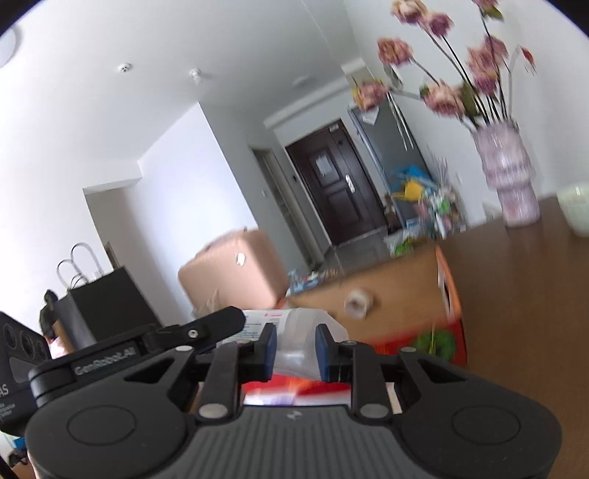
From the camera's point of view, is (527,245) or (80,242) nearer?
(527,245)

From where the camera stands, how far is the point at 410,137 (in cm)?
256.0

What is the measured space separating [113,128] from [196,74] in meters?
1.061

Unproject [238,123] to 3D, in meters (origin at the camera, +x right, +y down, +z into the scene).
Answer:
(-0.797, -1.980, 3.389)

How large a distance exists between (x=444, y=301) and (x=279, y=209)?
3463mm

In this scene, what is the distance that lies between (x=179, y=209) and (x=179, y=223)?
187 millimetres

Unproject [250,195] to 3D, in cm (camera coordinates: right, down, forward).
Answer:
(-52.1, -80.3, 304.1)

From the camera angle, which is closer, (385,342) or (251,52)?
(385,342)

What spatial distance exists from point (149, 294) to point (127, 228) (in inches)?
42.31

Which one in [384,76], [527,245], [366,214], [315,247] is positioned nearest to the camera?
[527,245]

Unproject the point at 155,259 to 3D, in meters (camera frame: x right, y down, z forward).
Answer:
(-2.022, -0.088, 3.580)

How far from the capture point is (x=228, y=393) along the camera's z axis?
6.3 cm

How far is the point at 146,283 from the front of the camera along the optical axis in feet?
12.420

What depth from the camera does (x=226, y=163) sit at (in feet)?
9.226

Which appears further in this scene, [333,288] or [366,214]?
[366,214]

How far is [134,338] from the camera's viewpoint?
0.121 metres

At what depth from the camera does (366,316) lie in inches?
18.65

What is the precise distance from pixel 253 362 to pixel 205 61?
2804 millimetres

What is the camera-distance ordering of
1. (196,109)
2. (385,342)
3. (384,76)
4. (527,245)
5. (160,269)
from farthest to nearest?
1. (160,269)
2. (196,109)
3. (384,76)
4. (527,245)
5. (385,342)

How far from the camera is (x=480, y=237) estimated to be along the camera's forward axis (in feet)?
1.727

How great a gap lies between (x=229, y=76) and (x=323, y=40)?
113.5 centimetres

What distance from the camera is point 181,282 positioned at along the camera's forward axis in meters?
0.798

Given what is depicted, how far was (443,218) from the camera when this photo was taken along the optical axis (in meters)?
1.872
